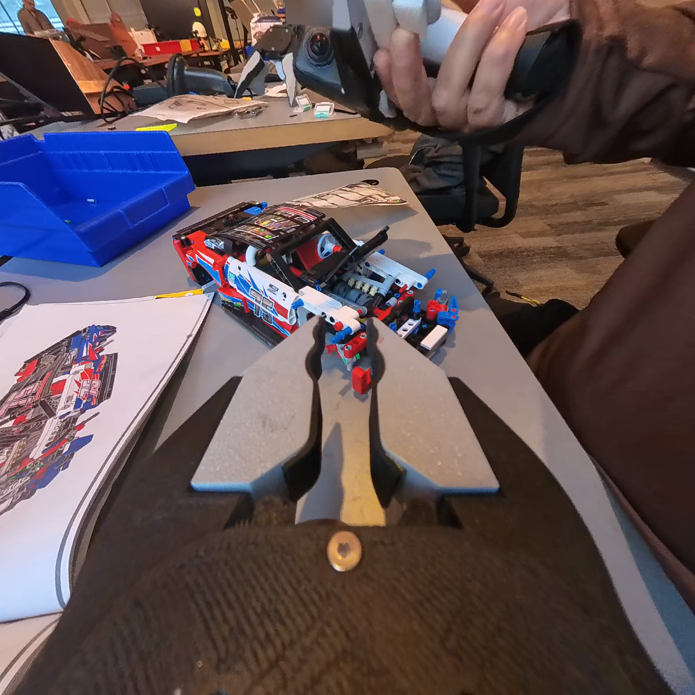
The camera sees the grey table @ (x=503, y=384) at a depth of 21.0 cm.
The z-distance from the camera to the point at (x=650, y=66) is 19.1 cm.
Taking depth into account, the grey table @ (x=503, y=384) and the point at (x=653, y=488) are 8.9 cm apart.
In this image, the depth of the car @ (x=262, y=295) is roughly 23.9 cm.
